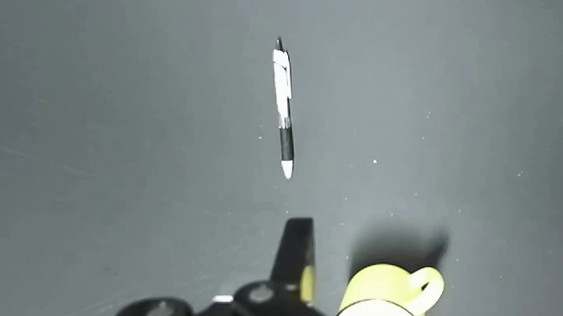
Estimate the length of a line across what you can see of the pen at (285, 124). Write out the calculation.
Physical size ≈ 14.3 cm
Opposite edges: (279, 37), (290, 177)
Apparent size = √((290 − 279)² + (177 − 37)²) = 140 px
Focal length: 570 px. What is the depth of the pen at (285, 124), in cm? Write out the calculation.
Distance = focal length × physical size / apparent size = 570 × 14.3 / 140 = 58.2 cm
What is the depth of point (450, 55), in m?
0.538
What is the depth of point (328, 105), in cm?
56.9
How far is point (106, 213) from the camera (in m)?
0.641
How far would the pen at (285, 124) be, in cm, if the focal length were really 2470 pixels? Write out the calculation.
Distance = focal length × physical size / apparent size = 2470 × 14.3 / 140 = 252.3 cm
